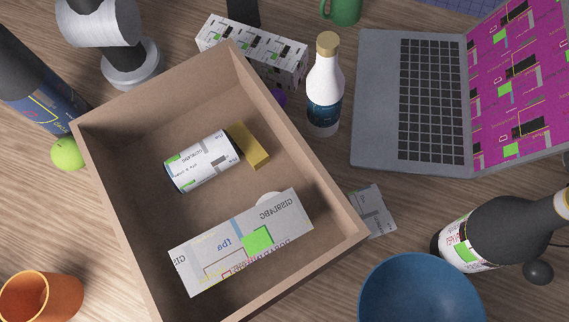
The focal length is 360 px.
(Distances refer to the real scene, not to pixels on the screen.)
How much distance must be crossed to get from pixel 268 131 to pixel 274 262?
0.239 m

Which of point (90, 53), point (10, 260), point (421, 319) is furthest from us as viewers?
point (90, 53)

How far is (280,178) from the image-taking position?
0.647 meters

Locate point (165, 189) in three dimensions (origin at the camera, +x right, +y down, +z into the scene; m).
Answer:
(-0.215, 0.051, 0.654)

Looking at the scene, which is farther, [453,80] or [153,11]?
[153,11]

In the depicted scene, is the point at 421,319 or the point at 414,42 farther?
the point at 414,42

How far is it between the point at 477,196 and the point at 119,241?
1.866 ft

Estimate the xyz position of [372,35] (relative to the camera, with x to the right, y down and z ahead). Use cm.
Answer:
(18.0, -25.5, 73.8)

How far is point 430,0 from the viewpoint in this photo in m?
1.556

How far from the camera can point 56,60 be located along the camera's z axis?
2.578 feet

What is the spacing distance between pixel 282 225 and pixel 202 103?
1.058ft

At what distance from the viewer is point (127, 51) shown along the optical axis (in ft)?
2.211

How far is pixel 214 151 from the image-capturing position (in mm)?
604

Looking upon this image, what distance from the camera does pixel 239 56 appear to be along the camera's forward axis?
0.608 metres

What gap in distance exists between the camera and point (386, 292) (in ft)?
1.841

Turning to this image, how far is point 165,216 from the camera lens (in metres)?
0.635

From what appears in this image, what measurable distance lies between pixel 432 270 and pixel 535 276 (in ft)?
0.480

